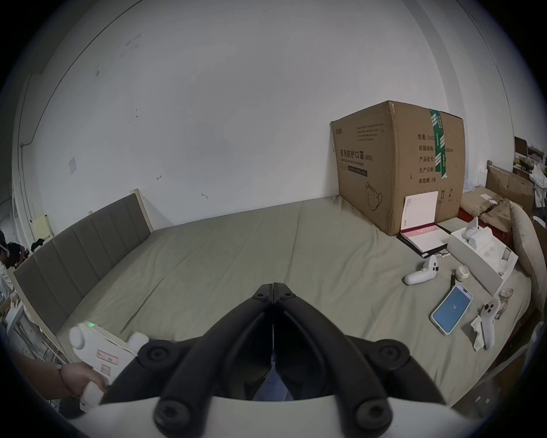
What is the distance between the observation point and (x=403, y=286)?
333 millimetres

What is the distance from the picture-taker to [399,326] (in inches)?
9.57

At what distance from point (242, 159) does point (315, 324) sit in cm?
106.4

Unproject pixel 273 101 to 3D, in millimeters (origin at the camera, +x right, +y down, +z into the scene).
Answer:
(3, -730, 870)

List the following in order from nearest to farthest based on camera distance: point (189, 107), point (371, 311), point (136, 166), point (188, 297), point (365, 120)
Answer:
point (371, 311) < point (188, 297) < point (365, 120) < point (189, 107) < point (136, 166)

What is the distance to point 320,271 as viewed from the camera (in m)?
0.47

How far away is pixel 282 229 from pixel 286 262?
24.8 cm

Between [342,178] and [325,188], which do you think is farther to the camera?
[325,188]

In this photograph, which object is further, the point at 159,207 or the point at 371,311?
the point at 159,207

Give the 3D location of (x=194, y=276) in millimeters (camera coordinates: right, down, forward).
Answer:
(-289, 213, 542)

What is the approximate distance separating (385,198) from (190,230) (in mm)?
1088

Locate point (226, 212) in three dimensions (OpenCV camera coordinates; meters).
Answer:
(-0.328, -0.047, 1.145)

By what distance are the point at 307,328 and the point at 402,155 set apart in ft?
2.03

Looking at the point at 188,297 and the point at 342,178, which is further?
the point at 342,178

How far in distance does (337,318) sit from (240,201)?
0.95 metres

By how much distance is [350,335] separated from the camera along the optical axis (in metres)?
0.27

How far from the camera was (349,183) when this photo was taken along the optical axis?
0.89m

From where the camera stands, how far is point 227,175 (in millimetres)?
1049

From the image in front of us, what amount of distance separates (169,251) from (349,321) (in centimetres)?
85.3

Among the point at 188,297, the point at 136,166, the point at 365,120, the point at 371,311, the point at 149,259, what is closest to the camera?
the point at 371,311

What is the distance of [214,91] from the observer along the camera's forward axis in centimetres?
82.4

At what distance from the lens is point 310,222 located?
786 millimetres

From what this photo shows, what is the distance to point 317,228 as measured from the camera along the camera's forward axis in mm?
724
